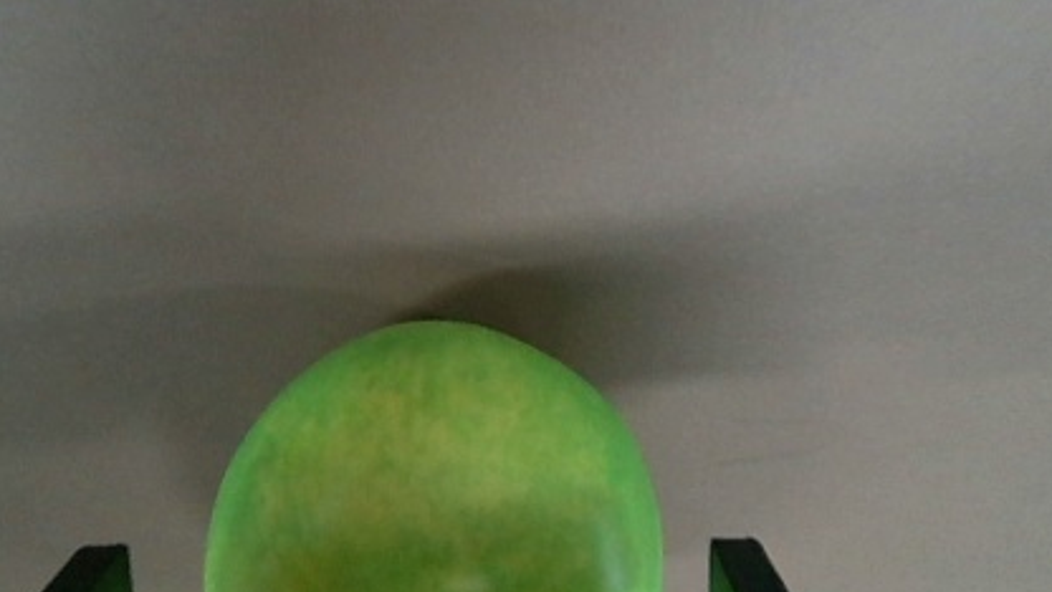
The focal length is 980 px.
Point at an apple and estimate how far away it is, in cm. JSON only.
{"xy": [433, 555], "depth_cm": 14.5}
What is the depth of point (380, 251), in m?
0.19
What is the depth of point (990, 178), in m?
0.18
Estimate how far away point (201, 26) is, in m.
0.17
